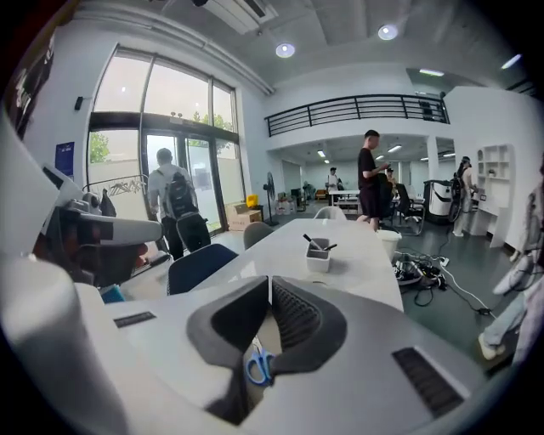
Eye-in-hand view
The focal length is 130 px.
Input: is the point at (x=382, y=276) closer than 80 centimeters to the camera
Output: Yes.
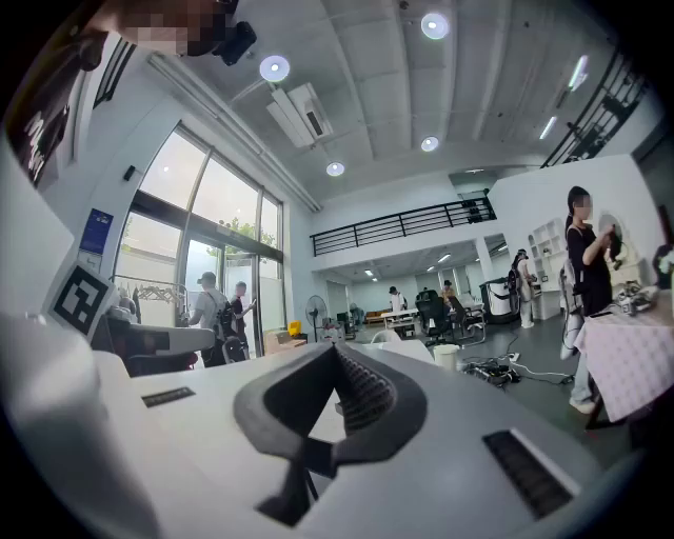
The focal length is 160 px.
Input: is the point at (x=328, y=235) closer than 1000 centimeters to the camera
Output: Yes.
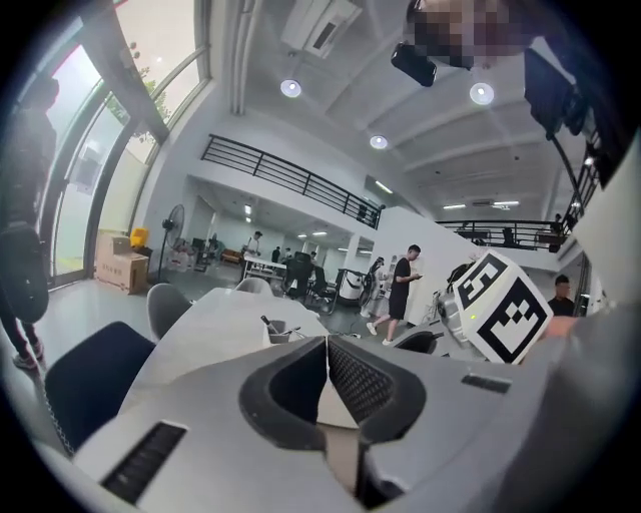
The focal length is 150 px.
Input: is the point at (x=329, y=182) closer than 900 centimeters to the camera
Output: Yes.
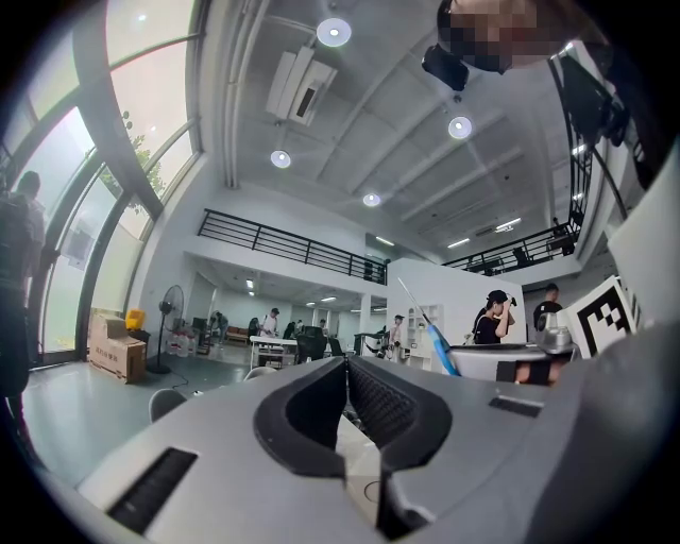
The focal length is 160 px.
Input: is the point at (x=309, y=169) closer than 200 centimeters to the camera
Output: No.
